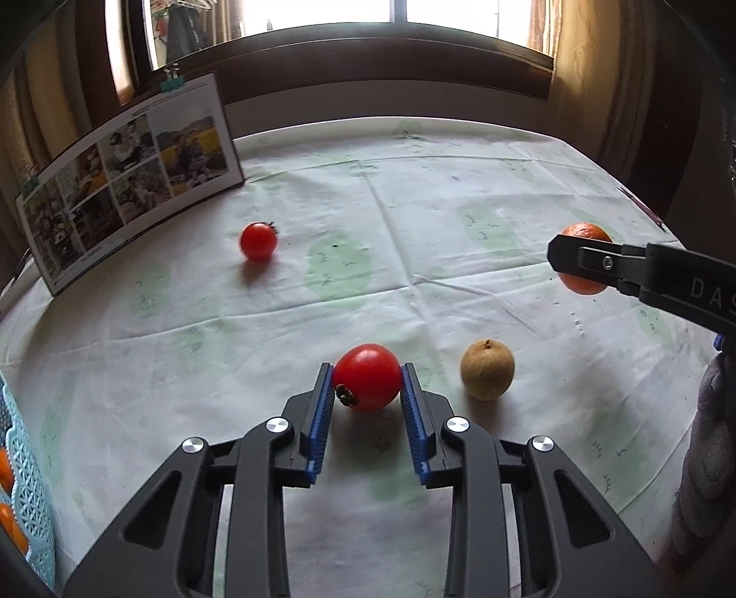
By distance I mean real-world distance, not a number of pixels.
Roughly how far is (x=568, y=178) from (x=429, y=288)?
1.012 feet

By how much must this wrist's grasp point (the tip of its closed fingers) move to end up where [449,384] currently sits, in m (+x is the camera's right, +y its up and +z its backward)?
(0.041, -0.006, 0.001)

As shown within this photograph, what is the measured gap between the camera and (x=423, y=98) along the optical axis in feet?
1.80

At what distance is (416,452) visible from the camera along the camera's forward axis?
74 millimetres

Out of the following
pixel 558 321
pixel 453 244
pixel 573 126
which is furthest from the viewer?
pixel 573 126

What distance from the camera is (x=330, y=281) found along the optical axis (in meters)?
0.17

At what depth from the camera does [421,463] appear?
6.7 centimetres

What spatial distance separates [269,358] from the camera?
14.1cm

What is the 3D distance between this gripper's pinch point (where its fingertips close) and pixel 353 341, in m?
0.02

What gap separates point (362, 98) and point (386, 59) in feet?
0.40

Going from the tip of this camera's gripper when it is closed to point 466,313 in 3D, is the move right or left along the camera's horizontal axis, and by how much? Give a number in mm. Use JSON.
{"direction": "right", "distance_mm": 58}

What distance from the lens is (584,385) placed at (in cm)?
11.9

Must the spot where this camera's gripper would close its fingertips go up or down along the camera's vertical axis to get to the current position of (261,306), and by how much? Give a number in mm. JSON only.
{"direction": "up", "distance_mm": 32}

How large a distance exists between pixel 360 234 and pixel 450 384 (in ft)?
0.41

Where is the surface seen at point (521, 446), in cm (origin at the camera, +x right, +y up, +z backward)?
(4.8, -4.5, -6.9)

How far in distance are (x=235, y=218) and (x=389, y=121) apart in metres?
0.26

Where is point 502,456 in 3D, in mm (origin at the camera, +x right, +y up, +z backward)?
(39, -44, -65)

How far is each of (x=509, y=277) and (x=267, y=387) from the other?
0.16m

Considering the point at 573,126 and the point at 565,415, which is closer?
the point at 565,415

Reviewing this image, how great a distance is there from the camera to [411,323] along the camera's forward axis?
6.01 inches

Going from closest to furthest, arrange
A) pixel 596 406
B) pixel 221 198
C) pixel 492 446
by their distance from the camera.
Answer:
pixel 492 446 → pixel 596 406 → pixel 221 198

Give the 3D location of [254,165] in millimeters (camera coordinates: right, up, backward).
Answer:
(-136, 166, -298)

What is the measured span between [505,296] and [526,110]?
787mm

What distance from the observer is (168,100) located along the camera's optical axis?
0.18 meters

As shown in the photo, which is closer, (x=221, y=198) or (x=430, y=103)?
(x=221, y=198)

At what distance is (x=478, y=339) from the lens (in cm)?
14.4

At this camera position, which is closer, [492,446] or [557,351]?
[492,446]
